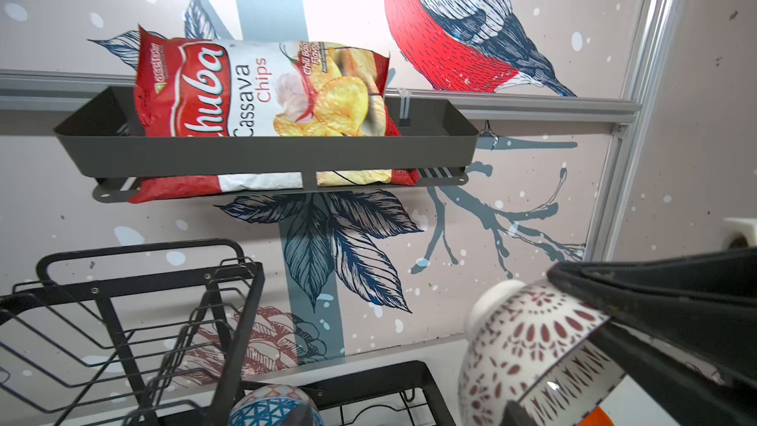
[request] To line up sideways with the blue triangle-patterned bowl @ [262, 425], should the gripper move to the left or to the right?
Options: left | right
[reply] left
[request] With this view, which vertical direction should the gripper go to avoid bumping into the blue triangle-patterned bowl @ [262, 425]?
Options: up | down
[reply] up
